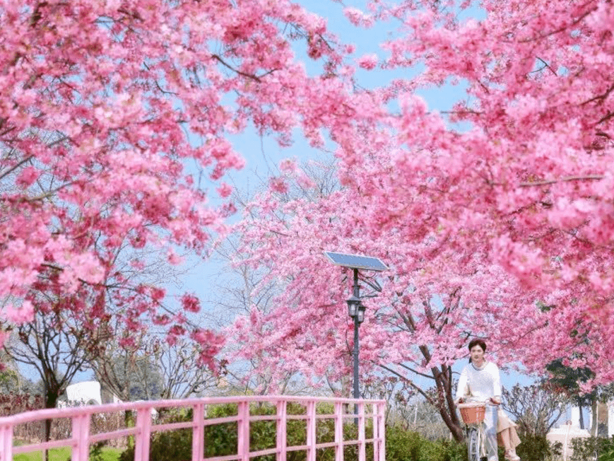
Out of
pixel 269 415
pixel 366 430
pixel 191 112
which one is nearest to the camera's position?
pixel 191 112

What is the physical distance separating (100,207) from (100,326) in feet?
23.7

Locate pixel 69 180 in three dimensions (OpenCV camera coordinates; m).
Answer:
(-1.84, -0.39, 8.86)

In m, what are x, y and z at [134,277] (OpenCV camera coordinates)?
(-3.24, 0.88, 21.40)

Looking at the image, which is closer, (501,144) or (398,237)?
(501,144)

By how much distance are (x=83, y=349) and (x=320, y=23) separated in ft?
27.9

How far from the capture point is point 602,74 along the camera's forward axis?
7357mm

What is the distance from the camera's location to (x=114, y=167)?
734 centimetres

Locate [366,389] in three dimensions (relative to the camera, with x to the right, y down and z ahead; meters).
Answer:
(1.56, 4.16, 29.65)

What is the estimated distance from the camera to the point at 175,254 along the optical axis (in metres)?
8.37

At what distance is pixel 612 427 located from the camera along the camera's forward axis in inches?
1649

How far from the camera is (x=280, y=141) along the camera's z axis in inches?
362

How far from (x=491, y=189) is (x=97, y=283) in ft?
9.89

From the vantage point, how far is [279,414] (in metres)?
12.2

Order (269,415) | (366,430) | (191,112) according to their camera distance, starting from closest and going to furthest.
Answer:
(191,112), (269,415), (366,430)

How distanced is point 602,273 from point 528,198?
0.61 m

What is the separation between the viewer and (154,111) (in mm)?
8473

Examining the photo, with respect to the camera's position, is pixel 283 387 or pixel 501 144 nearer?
pixel 501 144

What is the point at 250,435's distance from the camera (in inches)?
535

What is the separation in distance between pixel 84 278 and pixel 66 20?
1741 millimetres

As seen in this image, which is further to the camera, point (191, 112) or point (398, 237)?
point (398, 237)

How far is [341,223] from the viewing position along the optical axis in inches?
978

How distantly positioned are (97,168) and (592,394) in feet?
110
